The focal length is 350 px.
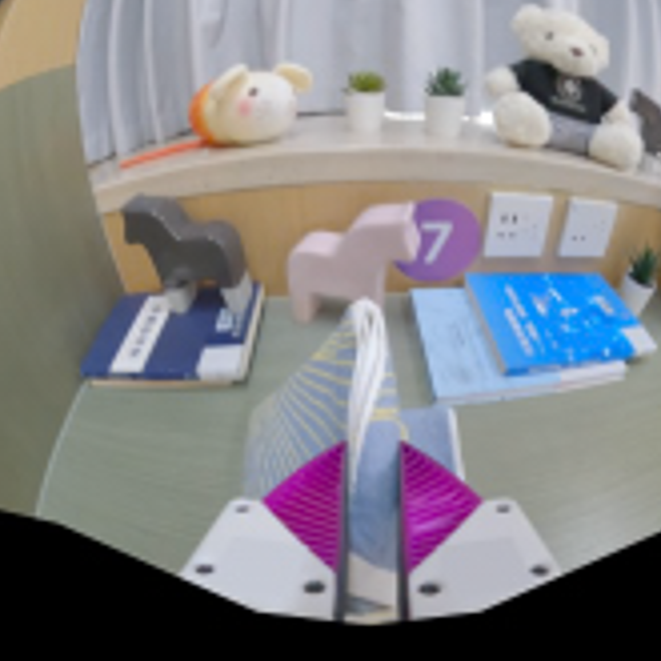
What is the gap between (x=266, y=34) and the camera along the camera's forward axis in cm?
58.0

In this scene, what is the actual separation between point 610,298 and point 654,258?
0.335 ft

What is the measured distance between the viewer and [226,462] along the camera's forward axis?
29.8 cm

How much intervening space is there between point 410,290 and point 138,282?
0.399 m

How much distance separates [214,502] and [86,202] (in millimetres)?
404

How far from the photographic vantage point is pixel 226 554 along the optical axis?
0.076 meters

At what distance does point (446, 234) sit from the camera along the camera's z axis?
0.402m

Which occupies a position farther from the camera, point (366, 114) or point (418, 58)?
point (418, 58)

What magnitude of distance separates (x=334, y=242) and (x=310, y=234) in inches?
2.11

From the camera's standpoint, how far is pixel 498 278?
42.9cm

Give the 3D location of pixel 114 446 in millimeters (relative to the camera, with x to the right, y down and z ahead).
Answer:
(-237, 128, 308)

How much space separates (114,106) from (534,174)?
3.116 feet

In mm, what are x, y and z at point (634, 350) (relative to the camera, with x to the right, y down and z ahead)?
(363, 32, 302)

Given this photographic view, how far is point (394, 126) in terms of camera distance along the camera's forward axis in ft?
1.527

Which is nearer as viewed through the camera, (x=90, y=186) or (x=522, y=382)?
(x=522, y=382)

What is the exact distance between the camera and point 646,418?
25.9cm

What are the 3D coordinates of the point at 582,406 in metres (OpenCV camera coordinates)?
(0.263, 0.087, 0.294)

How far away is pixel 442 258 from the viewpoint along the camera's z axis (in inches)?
16.70

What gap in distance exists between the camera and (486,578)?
61 mm

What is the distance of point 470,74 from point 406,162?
49.9 centimetres

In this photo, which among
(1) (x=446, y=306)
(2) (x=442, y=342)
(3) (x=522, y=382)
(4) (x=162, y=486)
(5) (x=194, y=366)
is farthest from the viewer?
(1) (x=446, y=306)

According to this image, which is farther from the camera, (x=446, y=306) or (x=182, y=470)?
(x=446, y=306)

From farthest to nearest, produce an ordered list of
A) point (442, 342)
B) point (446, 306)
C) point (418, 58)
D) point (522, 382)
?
point (418, 58) > point (446, 306) > point (442, 342) > point (522, 382)
